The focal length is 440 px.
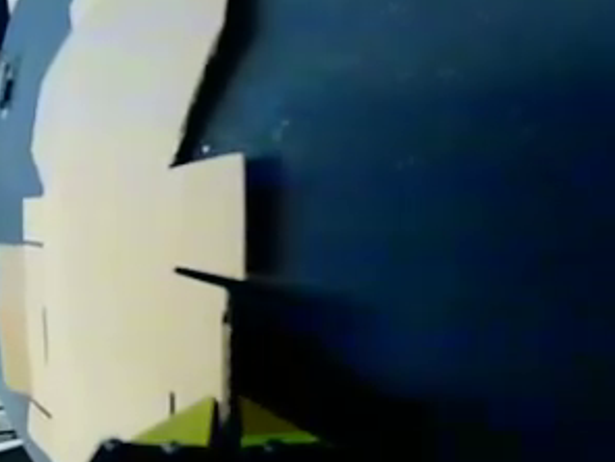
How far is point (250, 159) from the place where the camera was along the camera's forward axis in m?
0.138

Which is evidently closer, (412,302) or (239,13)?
(412,302)

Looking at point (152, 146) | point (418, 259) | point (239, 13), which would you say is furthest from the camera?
point (152, 146)

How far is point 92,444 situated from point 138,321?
108mm

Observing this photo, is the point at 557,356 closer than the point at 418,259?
Yes

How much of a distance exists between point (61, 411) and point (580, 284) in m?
0.312

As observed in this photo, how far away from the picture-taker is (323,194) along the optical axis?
118mm

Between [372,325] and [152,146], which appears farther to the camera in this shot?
[152,146]

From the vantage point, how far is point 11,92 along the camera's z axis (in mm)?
475

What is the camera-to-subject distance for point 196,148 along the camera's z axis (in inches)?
6.22

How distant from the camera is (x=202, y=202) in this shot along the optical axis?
15.0 centimetres

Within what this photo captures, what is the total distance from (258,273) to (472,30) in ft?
0.300

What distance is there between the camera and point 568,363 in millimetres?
73

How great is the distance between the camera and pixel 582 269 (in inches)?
2.88

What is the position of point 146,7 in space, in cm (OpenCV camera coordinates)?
(-7.9, -11.7, 19.3)

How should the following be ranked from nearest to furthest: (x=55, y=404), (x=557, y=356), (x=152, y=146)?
(x=557, y=356), (x=152, y=146), (x=55, y=404)

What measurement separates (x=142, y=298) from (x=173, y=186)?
52 mm

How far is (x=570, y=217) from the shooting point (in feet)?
0.248

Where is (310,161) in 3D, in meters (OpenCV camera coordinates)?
(0.001, -0.019, 0.121)

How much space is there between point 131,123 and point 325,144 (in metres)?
0.119

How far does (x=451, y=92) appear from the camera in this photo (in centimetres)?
9.4

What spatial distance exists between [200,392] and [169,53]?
0.140 m

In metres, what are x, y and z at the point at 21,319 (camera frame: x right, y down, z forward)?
(-0.239, 0.077, 0.306)
